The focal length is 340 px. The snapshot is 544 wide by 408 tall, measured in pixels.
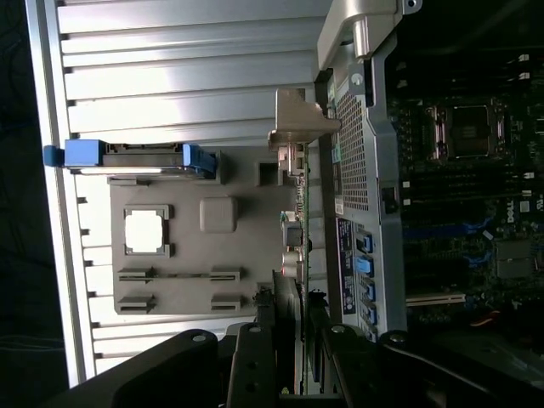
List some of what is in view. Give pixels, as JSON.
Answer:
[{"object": "gpu", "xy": [296, 128]}]

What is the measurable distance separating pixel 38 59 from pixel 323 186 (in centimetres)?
38.3

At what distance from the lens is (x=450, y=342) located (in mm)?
374

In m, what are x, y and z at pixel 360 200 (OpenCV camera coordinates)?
(0.079, -0.007, 0.296)

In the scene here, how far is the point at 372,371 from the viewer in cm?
8.6

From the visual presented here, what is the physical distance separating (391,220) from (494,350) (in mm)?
229

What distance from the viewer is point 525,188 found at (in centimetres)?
39.7

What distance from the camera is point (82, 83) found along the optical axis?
41.0cm

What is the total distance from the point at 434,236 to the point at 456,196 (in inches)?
2.14

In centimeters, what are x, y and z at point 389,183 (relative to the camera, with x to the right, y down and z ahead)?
(8.9, -1.9, 25.0)

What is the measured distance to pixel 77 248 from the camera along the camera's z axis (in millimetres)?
417

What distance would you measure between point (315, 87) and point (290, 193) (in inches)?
5.13

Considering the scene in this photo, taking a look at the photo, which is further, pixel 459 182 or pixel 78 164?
pixel 459 182

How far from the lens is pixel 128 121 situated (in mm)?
412

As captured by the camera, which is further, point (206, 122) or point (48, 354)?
point (48, 354)

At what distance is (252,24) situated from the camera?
1.330 ft

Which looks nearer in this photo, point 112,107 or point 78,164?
point 78,164

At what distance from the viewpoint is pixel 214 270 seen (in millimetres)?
400
